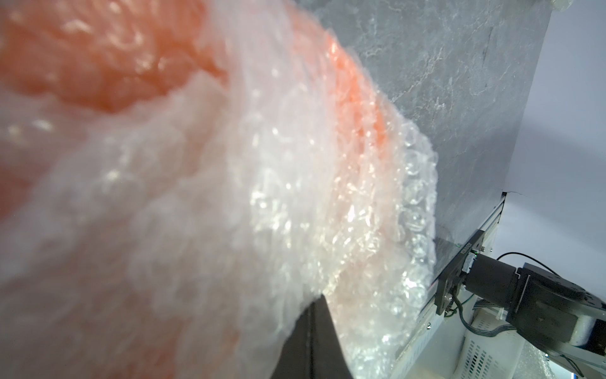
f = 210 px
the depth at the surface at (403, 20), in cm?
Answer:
12.3 cm
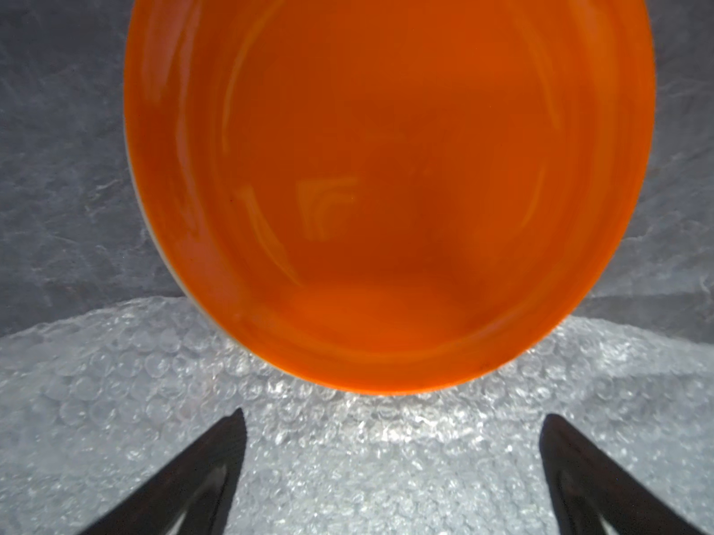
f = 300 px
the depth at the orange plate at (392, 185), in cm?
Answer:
10.7 cm
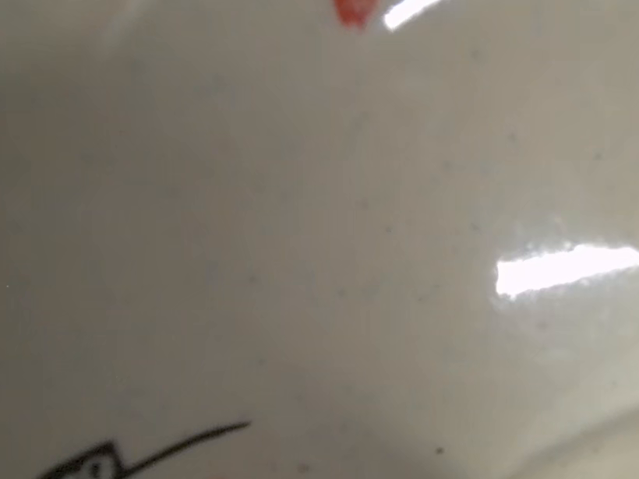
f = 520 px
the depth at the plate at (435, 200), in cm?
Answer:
7.3 cm
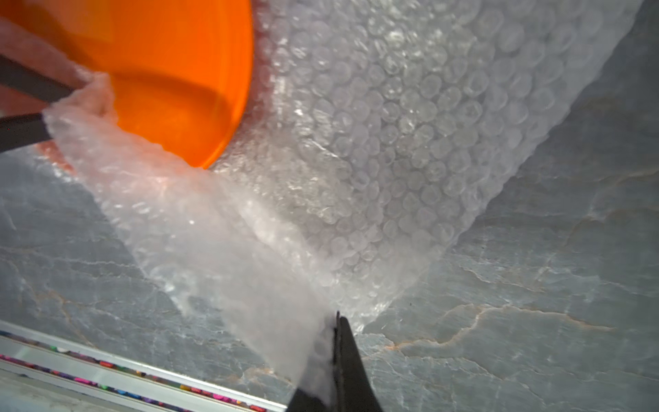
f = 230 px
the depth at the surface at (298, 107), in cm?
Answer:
11.7 cm
